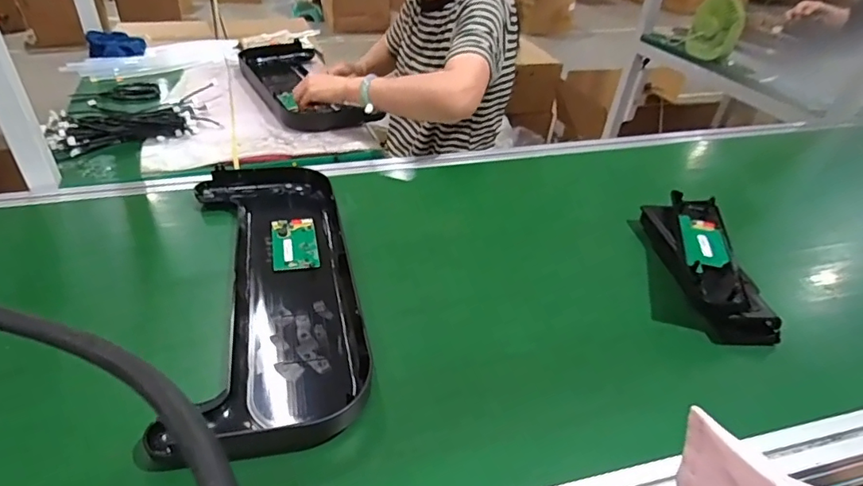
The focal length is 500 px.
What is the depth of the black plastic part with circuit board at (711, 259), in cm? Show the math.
Opposite edges: (672, 190), (756, 345)
Real size ≈ 23.5 cm
Apparent size = √((756 − 672)² + (345 − 190)²) = 176 px
Distance from the camera = focal length × real size ÷ apparent size = 500 × 23.5 ÷ 176 = 66.8 cm
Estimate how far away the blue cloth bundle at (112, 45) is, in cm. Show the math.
Opposite edges: (87, 44), (146, 43)
Real size ≈ 15.7 cm
Apparent size = √((146 − 87)² + (44 − 43)²) = 59 px
Distance from the camera = focal length × real size ÷ apparent size = 500 × 15.7 ÷ 59 = 133.1 cm
